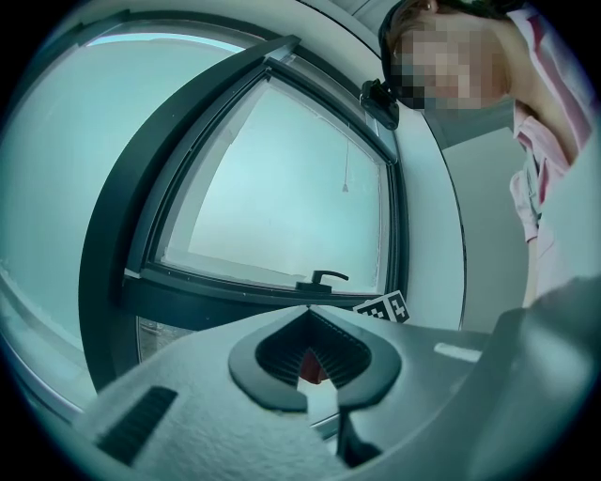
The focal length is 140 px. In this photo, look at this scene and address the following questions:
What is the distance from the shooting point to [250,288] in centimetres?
27.1

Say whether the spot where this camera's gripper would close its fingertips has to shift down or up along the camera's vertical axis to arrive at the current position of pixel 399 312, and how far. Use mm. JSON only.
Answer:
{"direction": "down", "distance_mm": 75}

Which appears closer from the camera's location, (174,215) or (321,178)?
(174,215)

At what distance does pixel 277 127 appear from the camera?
1.371 feet

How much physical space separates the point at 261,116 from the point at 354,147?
483 mm

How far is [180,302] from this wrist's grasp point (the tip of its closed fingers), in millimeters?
250

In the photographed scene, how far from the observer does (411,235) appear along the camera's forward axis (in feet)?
2.002

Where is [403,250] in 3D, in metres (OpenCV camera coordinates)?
(0.466, 0.056, 0.588)

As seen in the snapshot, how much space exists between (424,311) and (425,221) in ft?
1.385

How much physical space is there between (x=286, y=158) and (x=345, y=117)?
37.9 centimetres

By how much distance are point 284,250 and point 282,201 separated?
14.1 centimetres

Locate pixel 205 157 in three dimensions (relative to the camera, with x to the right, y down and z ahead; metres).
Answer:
(-0.254, -0.209, 0.292)

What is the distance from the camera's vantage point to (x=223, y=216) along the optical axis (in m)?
0.315

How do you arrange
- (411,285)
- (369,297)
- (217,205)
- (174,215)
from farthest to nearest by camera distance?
(411,285) > (369,297) > (217,205) > (174,215)

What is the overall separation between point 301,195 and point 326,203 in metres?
0.100

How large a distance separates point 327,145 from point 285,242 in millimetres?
457

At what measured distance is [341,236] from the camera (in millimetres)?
512

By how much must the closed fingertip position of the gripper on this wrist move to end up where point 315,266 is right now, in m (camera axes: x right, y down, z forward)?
(0.029, 0.034, 0.328)

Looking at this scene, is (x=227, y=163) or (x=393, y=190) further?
(x=393, y=190)

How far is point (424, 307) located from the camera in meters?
0.476

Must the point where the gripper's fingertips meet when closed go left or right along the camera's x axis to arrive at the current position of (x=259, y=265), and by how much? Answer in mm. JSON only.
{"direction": "left", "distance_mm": 121}

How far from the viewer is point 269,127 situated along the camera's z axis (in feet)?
1.316

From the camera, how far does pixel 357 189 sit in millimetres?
600

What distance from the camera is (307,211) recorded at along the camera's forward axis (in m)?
0.443

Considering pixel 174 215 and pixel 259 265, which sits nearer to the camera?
pixel 174 215

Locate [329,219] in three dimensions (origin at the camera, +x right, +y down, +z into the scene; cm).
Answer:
(8.8, -6.7, 48.9)

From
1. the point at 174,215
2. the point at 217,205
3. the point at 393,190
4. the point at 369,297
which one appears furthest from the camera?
the point at 393,190
